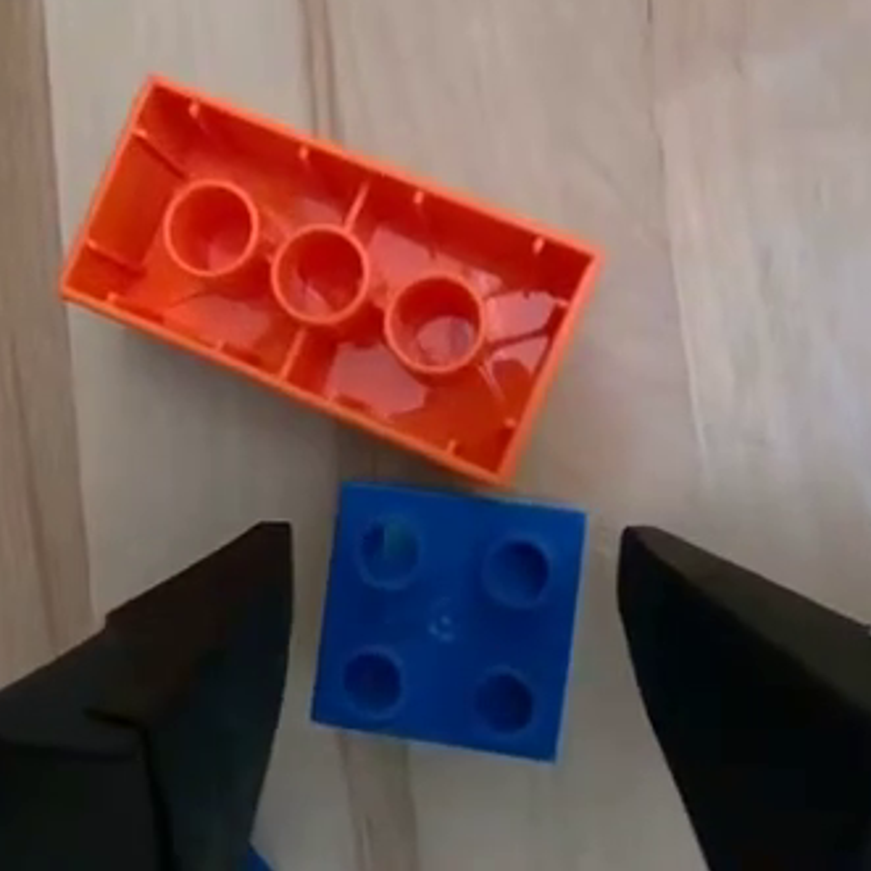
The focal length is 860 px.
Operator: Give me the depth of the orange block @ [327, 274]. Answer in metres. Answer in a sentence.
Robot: It's roughly 0.114 meters from the lens.
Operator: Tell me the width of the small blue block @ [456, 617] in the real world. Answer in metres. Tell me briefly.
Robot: Close to 0.031 meters.
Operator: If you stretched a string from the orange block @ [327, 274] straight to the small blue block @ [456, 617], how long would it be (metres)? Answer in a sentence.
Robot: It comes to 0.047 meters.
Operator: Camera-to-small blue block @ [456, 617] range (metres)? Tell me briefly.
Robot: Roughly 0.107 meters.
